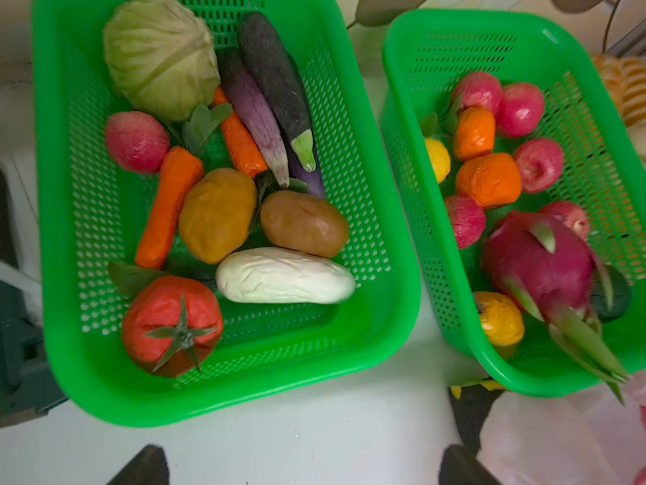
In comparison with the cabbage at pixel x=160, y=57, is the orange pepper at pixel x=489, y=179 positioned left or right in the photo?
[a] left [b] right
b
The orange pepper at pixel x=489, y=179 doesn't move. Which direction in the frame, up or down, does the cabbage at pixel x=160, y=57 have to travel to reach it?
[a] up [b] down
b
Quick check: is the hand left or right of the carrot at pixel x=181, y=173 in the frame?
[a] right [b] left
a
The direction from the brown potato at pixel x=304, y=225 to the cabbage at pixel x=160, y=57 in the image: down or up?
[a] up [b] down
a
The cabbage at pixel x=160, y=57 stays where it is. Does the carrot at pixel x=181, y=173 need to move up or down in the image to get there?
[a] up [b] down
a
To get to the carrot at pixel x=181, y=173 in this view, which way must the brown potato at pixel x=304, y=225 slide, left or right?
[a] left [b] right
a
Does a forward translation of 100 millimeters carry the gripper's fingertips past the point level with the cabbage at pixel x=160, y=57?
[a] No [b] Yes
a
